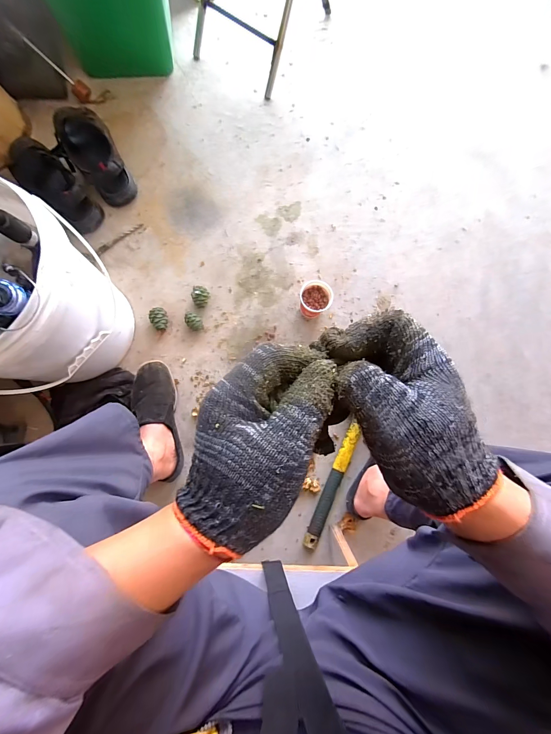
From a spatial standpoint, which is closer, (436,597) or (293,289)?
(436,597)

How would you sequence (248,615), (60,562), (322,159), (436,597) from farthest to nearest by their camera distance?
(322,159) > (248,615) > (436,597) > (60,562)

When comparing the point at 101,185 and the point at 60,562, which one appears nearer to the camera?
the point at 60,562

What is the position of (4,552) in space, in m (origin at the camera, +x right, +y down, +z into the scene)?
(-0.146, 0.100, 0.167)

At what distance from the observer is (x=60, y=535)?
0.594ft

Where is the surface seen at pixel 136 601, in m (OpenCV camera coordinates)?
(-0.074, 0.124, 0.164)

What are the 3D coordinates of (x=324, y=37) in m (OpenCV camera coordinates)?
(0.139, -0.939, 0.883)

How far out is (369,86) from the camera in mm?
870

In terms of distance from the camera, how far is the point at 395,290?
775mm

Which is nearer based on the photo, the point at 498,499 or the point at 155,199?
the point at 498,499

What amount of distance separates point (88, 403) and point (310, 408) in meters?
0.650

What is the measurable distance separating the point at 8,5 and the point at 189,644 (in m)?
1.265

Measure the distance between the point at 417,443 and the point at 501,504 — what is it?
0.201 ft

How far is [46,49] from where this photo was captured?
0.761 m

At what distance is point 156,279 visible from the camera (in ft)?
2.448

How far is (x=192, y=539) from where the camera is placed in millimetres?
174

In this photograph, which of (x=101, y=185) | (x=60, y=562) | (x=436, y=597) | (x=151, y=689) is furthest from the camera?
(x=101, y=185)

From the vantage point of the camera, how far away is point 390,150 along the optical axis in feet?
2.747

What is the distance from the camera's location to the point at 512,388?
2.525 ft

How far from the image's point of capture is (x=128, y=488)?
364 mm

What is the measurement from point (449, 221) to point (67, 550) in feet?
3.208

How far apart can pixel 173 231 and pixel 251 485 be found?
75.9 centimetres

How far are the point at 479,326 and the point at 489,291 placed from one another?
100 millimetres
